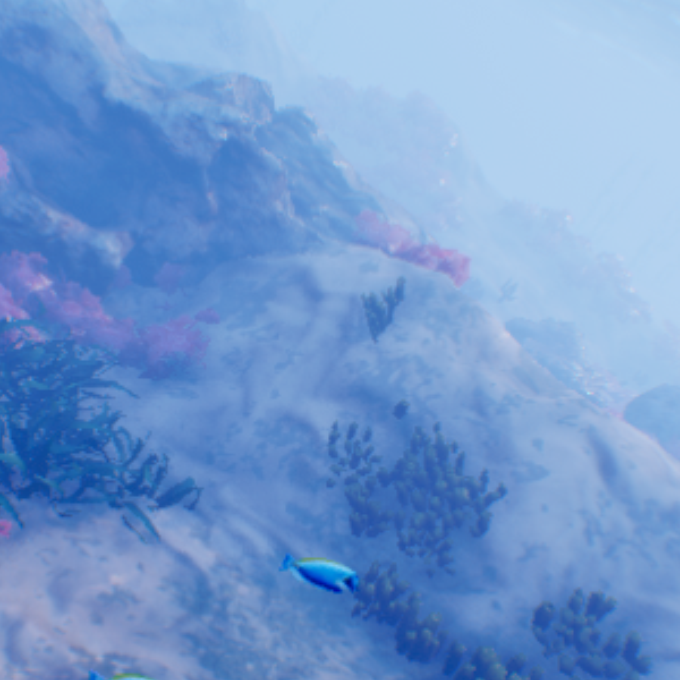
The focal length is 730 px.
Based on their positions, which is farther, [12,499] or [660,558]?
[660,558]

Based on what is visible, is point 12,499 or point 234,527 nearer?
point 12,499

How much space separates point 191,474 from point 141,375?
7.70 ft

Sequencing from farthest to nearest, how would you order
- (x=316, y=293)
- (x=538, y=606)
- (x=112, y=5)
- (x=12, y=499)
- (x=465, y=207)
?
(x=112, y=5), (x=465, y=207), (x=316, y=293), (x=538, y=606), (x=12, y=499)

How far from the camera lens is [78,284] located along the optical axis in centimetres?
1244

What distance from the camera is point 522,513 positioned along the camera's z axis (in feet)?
34.7

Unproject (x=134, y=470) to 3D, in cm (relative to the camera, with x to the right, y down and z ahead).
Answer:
(-280, 179, 951)

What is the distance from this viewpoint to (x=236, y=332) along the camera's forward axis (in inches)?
506

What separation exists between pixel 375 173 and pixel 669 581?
24.5 metres

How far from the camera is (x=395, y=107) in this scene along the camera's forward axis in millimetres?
34716

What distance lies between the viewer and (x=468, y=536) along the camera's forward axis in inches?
414

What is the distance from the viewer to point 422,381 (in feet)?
39.2

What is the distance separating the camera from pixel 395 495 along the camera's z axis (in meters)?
10.8

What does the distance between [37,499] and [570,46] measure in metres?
78.6

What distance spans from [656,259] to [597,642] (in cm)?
7601

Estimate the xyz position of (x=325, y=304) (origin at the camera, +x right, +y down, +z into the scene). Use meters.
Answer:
(-0.31, -0.57, 12.96)

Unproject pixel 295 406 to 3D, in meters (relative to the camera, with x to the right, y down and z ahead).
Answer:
(-0.76, 1.13, 11.74)

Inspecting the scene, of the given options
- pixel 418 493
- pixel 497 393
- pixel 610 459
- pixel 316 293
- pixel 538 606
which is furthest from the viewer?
pixel 316 293

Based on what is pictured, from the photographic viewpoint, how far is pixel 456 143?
35599 millimetres

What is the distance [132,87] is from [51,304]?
15.3 ft

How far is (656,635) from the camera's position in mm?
9277

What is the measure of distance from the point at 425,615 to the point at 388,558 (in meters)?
1.58
